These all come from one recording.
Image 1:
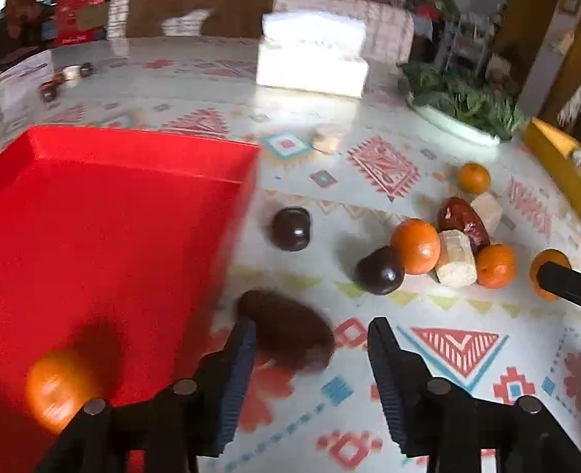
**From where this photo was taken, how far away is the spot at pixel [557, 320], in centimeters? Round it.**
Roughly 17 cm.

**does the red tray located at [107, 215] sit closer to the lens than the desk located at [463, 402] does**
No.

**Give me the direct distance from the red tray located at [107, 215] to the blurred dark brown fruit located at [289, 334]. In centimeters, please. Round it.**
Roughly 14 cm.

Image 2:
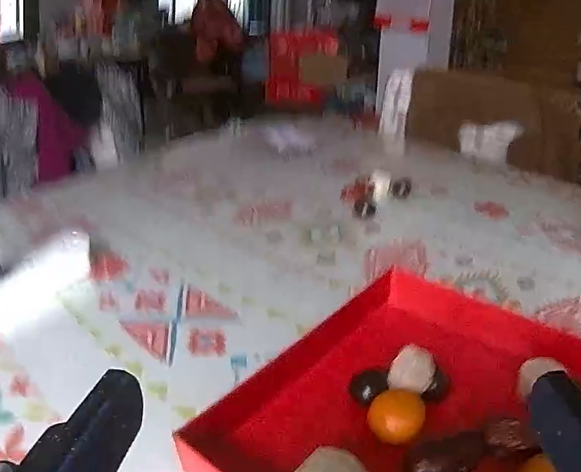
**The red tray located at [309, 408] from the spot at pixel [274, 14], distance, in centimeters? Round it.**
Roughly 649 cm.

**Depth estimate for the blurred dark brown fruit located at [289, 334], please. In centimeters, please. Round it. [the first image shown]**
Roughly 14 cm.

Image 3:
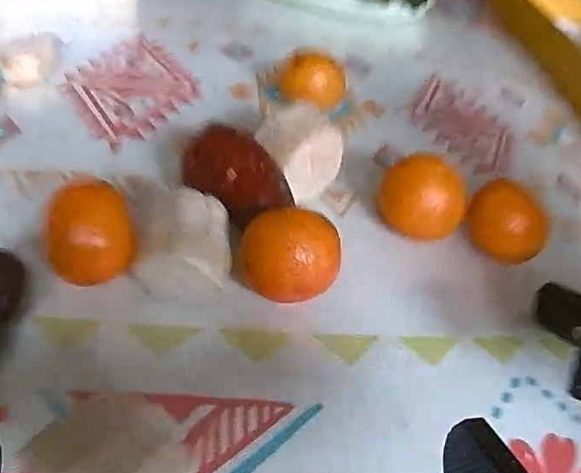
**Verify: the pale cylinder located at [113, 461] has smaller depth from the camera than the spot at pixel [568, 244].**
Yes.

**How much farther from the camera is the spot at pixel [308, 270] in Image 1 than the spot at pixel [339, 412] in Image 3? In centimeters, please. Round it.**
3 cm.

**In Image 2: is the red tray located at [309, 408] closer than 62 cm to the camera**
Yes.

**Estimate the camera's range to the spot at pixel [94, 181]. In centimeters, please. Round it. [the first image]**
Roughly 21 cm.

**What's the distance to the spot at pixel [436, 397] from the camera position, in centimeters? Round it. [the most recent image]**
Roughly 16 cm.

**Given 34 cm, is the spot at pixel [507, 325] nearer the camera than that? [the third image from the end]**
Yes.

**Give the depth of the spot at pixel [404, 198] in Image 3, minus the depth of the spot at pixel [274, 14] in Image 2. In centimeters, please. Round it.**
-573 cm.

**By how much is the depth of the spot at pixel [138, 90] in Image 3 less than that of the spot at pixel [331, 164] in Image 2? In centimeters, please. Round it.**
47 cm.

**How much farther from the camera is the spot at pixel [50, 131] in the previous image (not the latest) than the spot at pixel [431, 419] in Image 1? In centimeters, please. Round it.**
84 cm.

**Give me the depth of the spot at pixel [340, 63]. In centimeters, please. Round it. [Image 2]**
Roughly 264 cm.

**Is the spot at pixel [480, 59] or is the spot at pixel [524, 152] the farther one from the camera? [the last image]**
The spot at pixel [480, 59].

